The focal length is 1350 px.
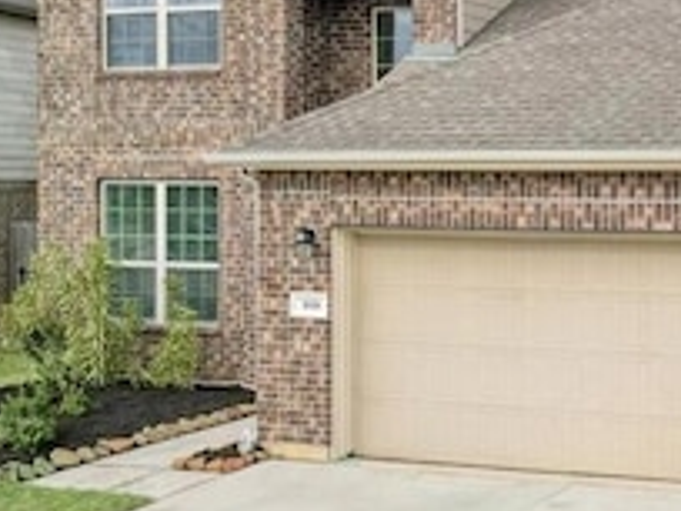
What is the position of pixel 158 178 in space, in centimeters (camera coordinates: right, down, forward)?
(-214, -94, 1707)

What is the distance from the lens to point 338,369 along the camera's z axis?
1211 centimetres

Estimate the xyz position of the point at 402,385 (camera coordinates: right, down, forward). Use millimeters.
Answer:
(552, 1139, 11966)

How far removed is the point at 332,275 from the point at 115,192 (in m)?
6.18

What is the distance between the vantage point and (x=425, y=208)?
11.5 m

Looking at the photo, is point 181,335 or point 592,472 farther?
point 181,335

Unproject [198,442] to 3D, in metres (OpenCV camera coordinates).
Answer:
(-1.30, 1.78, 13.45)

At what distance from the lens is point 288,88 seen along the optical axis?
15.4 meters

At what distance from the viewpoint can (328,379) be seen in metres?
12.1

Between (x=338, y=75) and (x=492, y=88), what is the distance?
387 cm

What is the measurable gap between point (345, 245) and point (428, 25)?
135 inches

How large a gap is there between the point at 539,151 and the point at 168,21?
7.69 m

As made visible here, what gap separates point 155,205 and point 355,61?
3.21 meters

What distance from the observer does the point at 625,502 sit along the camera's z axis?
33.1ft

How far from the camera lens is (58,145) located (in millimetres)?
17782

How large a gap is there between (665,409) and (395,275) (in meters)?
2.73

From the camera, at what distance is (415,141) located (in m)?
11.6

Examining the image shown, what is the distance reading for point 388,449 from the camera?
12069 millimetres

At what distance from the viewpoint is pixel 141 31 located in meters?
17.4

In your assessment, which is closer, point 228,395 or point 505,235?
point 505,235
